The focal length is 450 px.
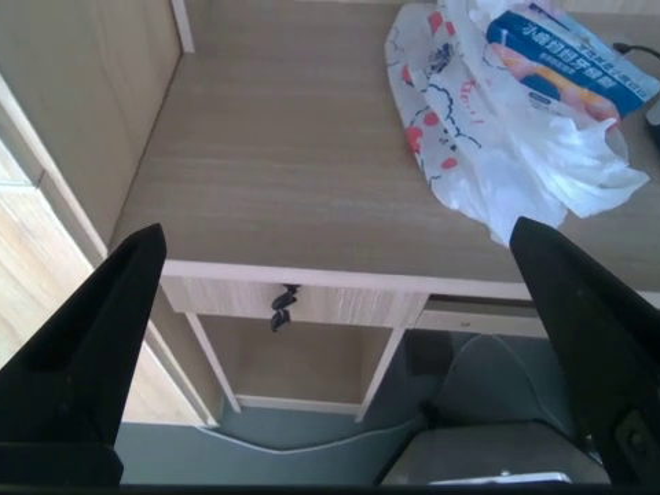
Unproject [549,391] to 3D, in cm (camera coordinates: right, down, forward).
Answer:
(50.2, 33.2, 108.2)

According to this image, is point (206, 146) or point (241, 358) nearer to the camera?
point (206, 146)

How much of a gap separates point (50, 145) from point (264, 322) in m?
0.741

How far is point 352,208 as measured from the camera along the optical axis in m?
0.462

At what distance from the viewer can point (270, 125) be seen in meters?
0.524

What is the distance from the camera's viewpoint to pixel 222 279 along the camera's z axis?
46.5 centimetres

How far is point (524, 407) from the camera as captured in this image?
3.460 ft

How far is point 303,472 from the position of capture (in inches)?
37.34

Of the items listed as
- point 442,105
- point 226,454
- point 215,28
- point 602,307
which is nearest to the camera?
point 602,307

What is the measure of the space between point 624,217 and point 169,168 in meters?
0.470

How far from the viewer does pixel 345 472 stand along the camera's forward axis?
955mm

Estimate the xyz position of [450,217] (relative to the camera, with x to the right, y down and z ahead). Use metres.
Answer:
(0.118, -0.029, 0.463)

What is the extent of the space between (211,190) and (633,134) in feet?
1.602

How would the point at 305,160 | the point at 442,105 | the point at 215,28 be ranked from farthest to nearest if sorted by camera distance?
the point at 215,28 → the point at 305,160 → the point at 442,105

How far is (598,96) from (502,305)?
8.90 inches

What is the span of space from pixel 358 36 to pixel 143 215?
0.400 metres

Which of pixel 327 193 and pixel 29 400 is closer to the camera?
pixel 29 400

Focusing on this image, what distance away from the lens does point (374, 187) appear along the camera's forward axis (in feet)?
1.575

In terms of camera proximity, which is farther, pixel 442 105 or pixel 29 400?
pixel 442 105

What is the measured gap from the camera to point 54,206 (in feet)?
1.114

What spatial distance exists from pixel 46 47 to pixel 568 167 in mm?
391

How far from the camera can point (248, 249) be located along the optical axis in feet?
1.389

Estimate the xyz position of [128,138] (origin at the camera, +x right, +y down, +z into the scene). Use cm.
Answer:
(-20.4, -11.1, 44.9)
